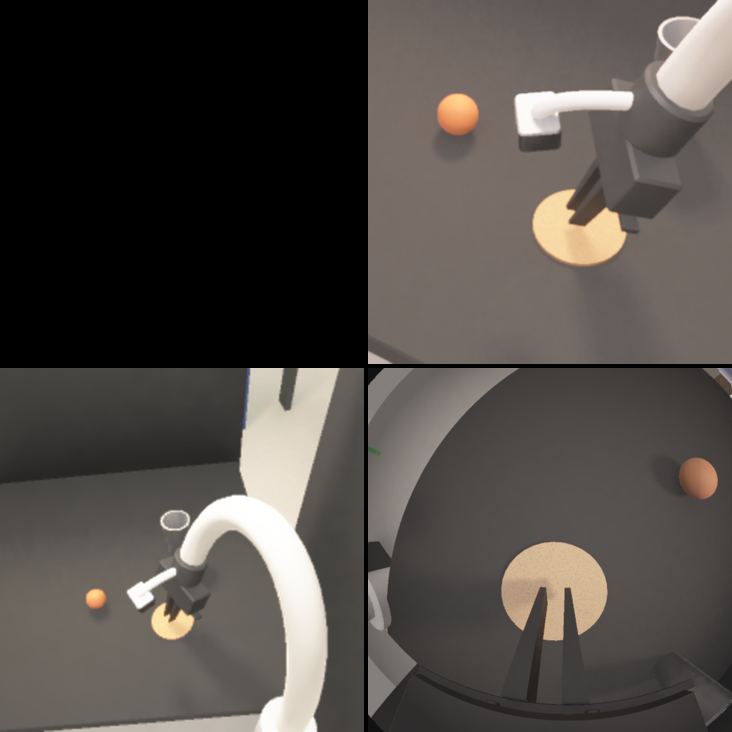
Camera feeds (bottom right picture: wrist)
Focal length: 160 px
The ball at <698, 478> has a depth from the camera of 8.7 centimetres.
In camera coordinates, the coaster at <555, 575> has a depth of 12.8 centimetres.
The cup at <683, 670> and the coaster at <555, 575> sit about 18.7 centimetres from each other.
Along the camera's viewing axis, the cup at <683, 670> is 9.9 centimetres out.
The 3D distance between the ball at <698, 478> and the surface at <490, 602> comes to 21.7 centimetres.
